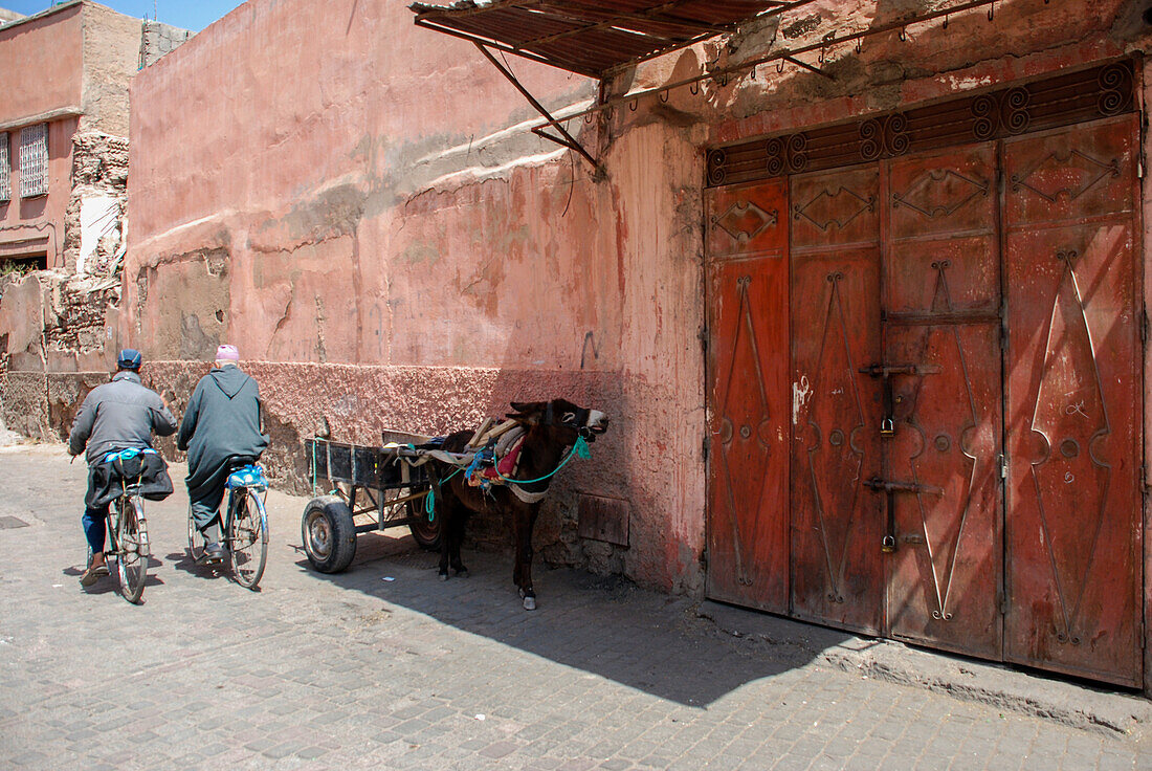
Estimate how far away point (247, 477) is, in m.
6.215
